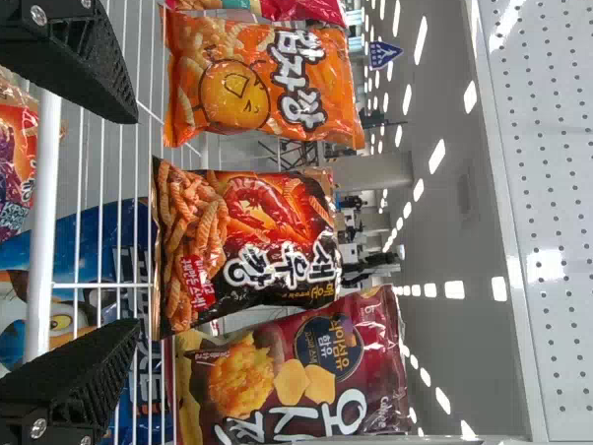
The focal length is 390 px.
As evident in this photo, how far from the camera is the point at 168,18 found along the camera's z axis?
0.421 m

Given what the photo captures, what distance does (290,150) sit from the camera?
5393mm

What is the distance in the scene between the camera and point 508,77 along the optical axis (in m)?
0.450

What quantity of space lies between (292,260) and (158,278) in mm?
129

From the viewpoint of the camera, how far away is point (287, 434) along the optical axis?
0.364 metres

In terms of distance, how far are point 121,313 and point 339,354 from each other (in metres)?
0.231

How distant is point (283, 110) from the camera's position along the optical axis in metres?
0.420

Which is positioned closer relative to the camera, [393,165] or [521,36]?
[521,36]

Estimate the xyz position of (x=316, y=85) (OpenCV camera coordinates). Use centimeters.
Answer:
(2.3, -15.6, 43.8)

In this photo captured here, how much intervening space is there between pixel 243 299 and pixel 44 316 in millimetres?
177

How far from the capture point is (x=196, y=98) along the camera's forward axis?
39.4 cm

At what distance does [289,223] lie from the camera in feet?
1.320

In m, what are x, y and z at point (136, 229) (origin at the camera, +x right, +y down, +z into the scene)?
(-0.163, 0.007, 0.393)

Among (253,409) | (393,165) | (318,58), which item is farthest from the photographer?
(393,165)

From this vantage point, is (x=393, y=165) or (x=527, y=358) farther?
(x=393, y=165)

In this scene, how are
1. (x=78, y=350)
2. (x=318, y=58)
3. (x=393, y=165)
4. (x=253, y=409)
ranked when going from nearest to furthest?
(x=78, y=350) < (x=253, y=409) < (x=318, y=58) < (x=393, y=165)

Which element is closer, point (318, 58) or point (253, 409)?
point (253, 409)

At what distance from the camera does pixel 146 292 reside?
41.3 cm

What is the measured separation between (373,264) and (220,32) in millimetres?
4289

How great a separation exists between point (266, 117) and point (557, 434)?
439mm

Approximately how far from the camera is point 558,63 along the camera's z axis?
445 mm

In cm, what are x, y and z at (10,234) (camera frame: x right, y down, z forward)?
(-34.1, 1.5, 45.6)

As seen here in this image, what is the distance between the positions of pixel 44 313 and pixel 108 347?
0.125m
